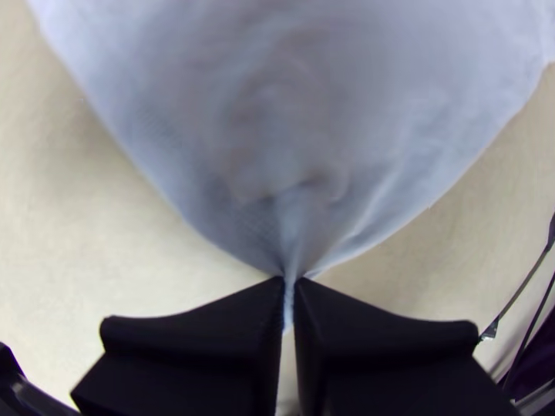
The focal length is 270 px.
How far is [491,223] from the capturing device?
148mm

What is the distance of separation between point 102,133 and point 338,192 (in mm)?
98

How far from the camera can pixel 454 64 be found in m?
0.11

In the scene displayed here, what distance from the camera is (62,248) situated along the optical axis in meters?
0.09

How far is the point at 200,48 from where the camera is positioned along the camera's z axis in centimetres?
8.2

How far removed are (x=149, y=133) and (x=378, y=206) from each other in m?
0.10

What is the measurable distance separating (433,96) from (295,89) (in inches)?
2.90

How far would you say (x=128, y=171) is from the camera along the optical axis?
88 mm

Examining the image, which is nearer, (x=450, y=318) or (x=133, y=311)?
(x=133, y=311)

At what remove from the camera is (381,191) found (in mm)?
115

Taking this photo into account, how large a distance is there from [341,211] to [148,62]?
100 millimetres

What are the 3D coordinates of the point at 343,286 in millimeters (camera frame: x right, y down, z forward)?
(33, 39, 126)

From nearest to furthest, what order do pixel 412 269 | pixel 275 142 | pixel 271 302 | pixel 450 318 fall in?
1. pixel 271 302
2. pixel 275 142
3. pixel 412 269
4. pixel 450 318

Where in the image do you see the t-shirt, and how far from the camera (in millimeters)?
[398,92], 106 millimeters

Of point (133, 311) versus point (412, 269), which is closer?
point (133, 311)

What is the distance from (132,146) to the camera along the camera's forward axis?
8.7 centimetres

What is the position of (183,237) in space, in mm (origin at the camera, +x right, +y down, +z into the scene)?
(-37, 12, 100)

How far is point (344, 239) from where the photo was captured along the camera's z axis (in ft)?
0.38
